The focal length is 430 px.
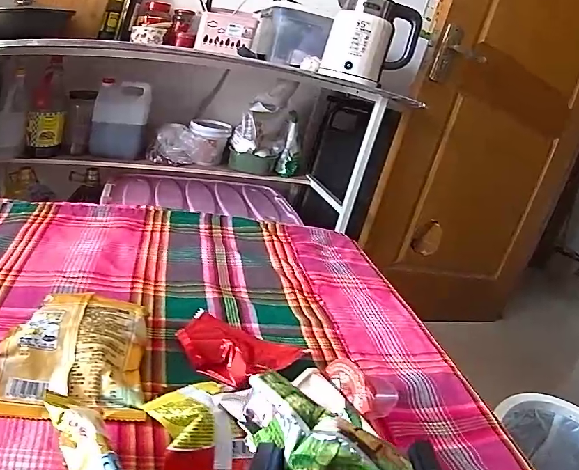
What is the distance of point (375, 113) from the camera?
1.012 metres

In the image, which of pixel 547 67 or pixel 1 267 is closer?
pixel 1 267

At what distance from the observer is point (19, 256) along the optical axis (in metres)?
0.360

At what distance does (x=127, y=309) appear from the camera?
0.954ft

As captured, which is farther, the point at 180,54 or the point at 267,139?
the point at 267,139

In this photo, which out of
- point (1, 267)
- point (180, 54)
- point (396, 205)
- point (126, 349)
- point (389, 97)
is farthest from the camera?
point (396, 205)

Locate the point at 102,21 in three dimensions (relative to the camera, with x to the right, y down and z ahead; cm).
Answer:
(-52.9, -63.2, 102.9)

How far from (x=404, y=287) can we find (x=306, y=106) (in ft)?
2.262

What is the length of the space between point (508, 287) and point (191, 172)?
1.274 m

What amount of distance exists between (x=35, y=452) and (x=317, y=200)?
3.906 ft

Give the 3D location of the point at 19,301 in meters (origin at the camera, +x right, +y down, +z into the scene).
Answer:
(-0.221, 0.039, 0.298)

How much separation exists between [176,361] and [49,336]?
91mm

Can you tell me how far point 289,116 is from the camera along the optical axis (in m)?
1.271

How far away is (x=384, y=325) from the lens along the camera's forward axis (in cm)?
38.6

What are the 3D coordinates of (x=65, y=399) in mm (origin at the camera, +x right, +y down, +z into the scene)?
(-126, 81, 199)

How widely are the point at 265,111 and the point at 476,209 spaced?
75.5 cm

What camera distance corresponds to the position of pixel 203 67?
127.2cm

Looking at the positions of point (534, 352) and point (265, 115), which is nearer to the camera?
point (265, 115)

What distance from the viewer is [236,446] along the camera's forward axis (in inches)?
8.14

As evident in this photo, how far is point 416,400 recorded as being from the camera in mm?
293

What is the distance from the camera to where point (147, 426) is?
0.221 metres

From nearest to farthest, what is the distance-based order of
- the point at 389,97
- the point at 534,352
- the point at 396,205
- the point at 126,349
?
the point at 126,349 → the point at 389,97 → the point at 396,205 → the point at 534,352

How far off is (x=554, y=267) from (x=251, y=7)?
2836mm
